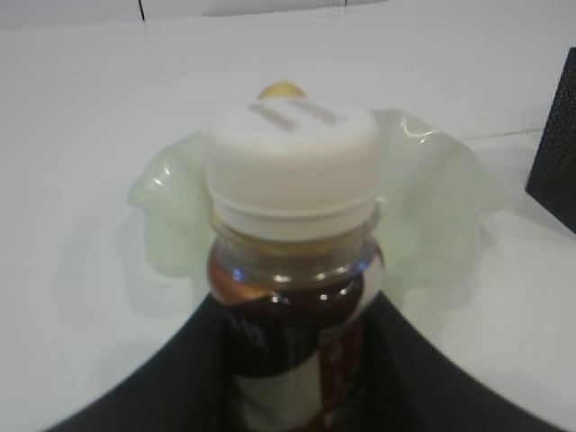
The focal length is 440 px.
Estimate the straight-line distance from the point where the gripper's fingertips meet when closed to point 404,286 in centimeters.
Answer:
16.1

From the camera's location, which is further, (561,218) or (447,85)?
(447,85)

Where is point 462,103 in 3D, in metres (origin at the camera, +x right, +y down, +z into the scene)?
(0.187, -0.105, 0.480)

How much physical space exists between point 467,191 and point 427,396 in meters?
0.218

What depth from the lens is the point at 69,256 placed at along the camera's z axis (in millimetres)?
303

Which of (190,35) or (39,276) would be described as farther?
(190,35)

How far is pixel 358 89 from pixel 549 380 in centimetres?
38.4

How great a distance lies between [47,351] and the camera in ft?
0.788

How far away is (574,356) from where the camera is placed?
223mm

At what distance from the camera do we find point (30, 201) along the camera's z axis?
0.361 metres

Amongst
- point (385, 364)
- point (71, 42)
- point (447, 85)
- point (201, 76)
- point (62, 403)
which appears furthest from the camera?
point (71, 42)

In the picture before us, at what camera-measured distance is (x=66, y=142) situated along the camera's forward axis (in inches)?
17.43

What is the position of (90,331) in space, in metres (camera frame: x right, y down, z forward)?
(-0.111, 0.073, 0.250)

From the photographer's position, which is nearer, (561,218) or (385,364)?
(385,364)

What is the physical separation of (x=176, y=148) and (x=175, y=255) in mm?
90

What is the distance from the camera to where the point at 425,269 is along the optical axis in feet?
0.903

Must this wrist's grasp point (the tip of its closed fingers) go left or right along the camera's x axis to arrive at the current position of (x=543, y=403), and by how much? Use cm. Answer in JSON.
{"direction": "right", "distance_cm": 11.4}

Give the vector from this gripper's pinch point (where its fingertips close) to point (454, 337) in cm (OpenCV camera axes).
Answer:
(8.6, 4.0, 11.5)

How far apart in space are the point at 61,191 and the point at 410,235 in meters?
0.281

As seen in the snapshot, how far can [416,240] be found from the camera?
290 millimetres

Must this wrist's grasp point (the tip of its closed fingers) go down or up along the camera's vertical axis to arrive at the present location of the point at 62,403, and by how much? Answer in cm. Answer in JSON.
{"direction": "down", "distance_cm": 6.6}

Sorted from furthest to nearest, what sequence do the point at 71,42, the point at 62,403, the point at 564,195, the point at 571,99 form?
the point at 71,42
the point at 564,195
the point at 571,99
the point at 62,403

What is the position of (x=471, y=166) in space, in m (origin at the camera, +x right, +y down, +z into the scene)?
(0.112, -0.022, 0.272)

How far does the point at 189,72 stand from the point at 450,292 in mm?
471

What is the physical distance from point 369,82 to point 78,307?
1.360ft

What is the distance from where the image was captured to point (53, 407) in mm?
214

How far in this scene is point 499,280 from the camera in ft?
0.880
